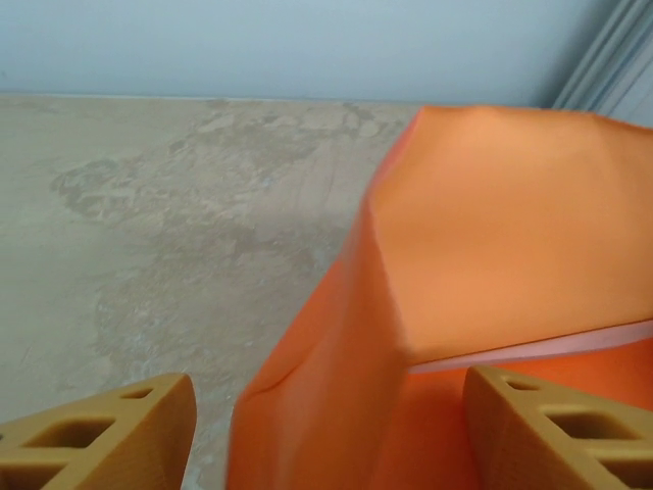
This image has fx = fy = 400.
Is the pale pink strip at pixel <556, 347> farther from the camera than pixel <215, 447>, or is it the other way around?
pixel <215, 447>
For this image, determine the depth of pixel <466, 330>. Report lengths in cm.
10.1
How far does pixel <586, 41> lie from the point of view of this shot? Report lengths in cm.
62.7
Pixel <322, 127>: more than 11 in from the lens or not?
yes
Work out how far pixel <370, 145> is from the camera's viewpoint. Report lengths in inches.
18.1
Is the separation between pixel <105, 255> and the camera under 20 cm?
no
